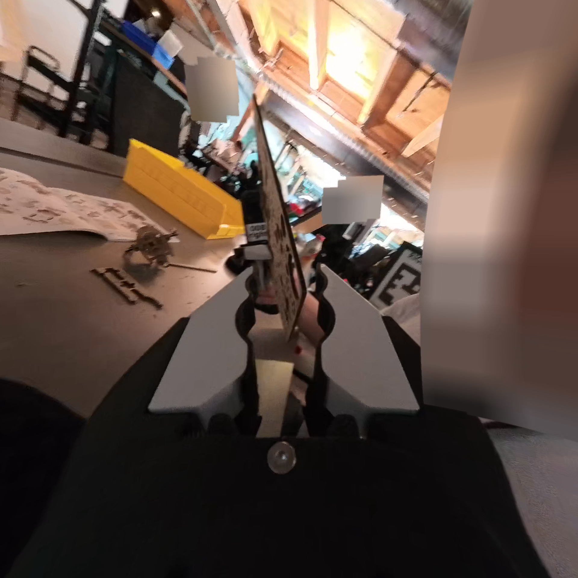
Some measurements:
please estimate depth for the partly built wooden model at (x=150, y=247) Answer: Around 359 millimetres.
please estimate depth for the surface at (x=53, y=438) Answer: Around 139 millimetres.
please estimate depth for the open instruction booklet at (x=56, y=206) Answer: Around 324 millimetres.
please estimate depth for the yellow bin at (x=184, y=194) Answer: Around 592 millimetres.
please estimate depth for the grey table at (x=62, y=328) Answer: Around 211 millimetres.
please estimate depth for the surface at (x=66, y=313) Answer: Around 226 millimetres.
